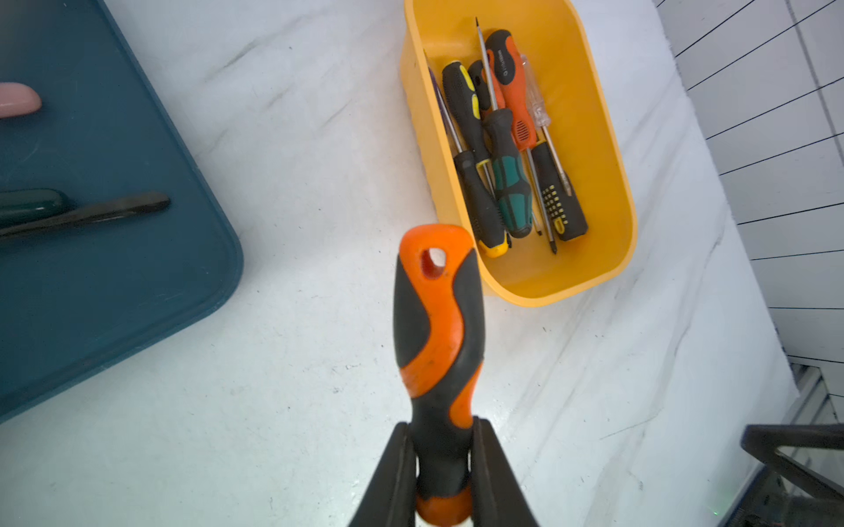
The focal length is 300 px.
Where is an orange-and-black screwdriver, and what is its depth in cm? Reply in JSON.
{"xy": [438, 301], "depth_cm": 7.0}
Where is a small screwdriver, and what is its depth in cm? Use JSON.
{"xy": [508, 70], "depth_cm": 25.3}
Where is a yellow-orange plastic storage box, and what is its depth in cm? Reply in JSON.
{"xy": [546, 20], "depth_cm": 25.0}
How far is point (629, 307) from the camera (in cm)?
32.1
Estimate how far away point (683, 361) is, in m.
0.343
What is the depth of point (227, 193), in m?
0.195
